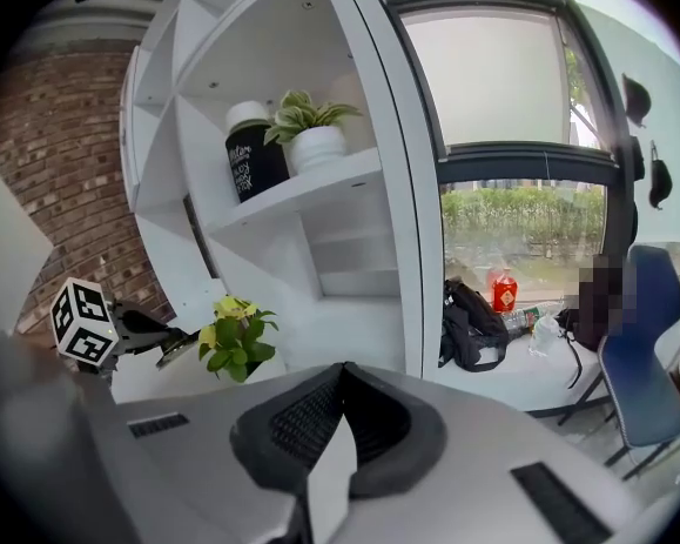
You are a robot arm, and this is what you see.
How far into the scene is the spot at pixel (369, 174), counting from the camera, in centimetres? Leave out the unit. 10.7
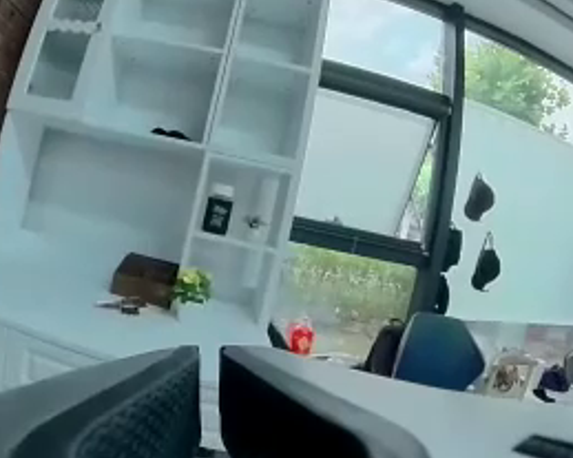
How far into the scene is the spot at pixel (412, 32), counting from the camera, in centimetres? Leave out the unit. 177.8
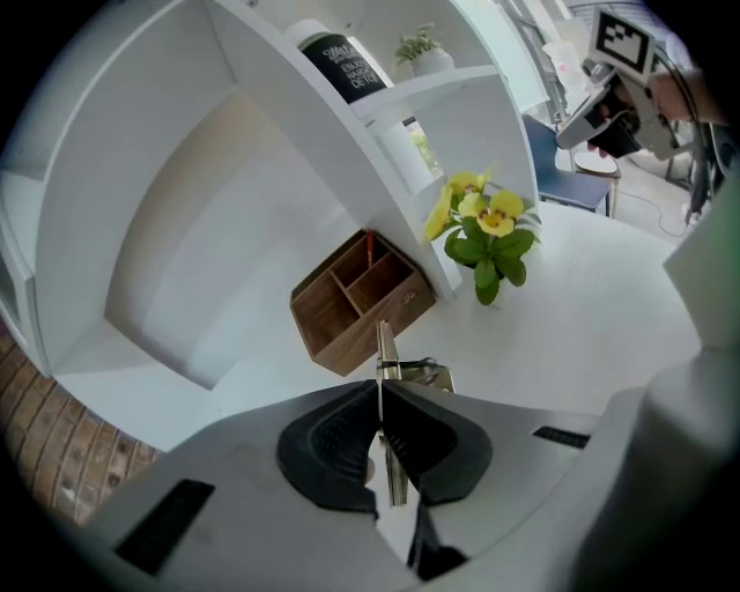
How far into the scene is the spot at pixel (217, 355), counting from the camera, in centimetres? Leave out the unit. 42.1
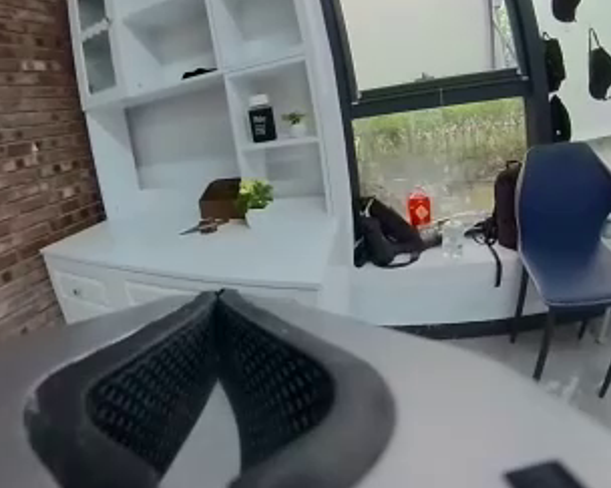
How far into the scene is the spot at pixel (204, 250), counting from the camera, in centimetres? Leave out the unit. 83.2
